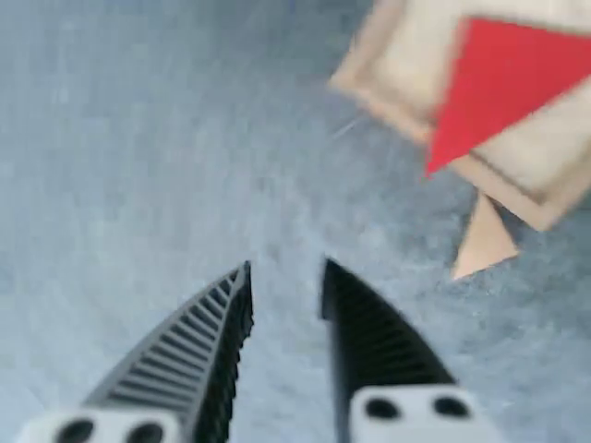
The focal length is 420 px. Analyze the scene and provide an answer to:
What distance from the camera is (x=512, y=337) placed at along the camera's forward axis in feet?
0.741

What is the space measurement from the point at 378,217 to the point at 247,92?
9.5 cm

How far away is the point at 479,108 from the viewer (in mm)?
188

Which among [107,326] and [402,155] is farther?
[107,326]

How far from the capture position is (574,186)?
192mm

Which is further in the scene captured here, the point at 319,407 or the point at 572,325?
the point at 319,407

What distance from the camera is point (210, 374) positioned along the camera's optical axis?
0.279 feet

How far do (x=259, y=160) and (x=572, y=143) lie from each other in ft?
0.492

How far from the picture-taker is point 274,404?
0.269 m

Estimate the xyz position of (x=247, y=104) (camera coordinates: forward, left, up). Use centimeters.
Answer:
(22.1, 2.4, 6.4)

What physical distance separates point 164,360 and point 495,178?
0.172 m

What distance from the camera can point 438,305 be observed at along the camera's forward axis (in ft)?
0.749

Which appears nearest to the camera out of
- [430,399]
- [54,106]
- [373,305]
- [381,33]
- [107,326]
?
[430,399]

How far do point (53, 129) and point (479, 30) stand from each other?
9.40 inches

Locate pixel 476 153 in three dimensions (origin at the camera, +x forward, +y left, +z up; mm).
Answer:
(197, -87, 34)

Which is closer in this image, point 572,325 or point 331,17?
point 331,17

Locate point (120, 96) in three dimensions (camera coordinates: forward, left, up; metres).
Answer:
(0.238, 0.098, 0.073)

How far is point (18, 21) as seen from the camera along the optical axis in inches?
9.42

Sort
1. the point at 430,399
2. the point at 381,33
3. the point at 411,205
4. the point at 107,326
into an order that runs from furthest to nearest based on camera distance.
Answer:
the point at 107,326 → the point at 411,205 → the point at 381,33 → the point at 430,399

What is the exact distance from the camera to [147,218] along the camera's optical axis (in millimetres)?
254

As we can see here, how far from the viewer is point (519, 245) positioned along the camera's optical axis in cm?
21.0

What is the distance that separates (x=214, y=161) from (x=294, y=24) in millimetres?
83

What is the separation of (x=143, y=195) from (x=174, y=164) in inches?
1.12
